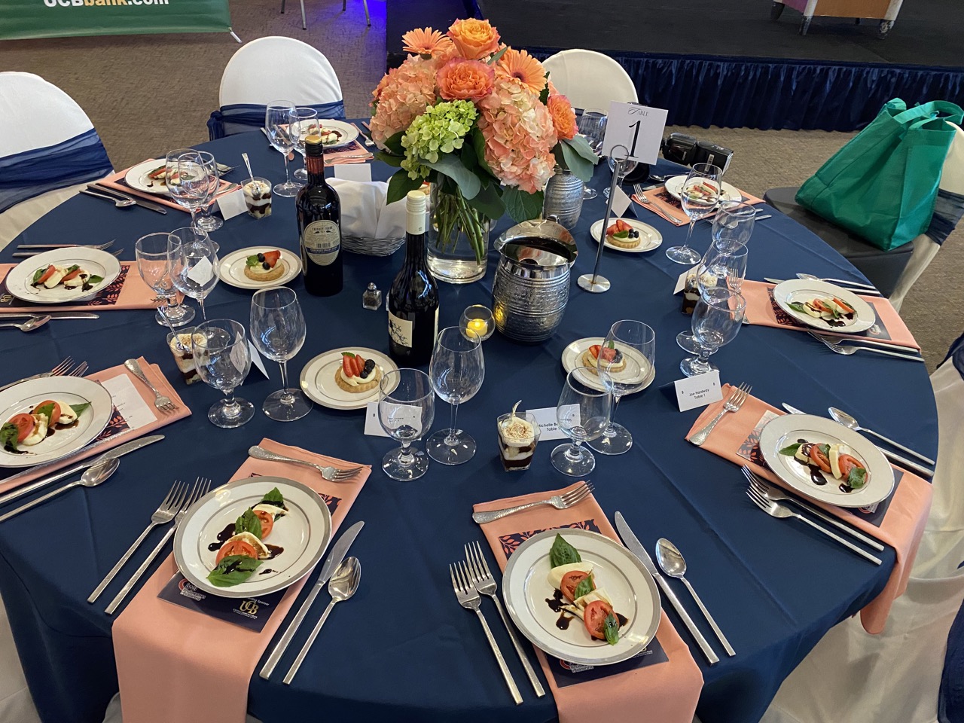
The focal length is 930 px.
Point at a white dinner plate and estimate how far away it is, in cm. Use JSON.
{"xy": [285, 533], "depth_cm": 112.0}
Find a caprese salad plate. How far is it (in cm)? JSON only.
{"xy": [581, 596], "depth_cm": 105.7}
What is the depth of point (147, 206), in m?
1.732
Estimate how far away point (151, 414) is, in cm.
127.2
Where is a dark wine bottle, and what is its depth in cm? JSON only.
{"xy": [413, 295], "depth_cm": 134.8}
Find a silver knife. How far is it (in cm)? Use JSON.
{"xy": [312, 595], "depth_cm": 106.5}
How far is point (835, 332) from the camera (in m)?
1.523
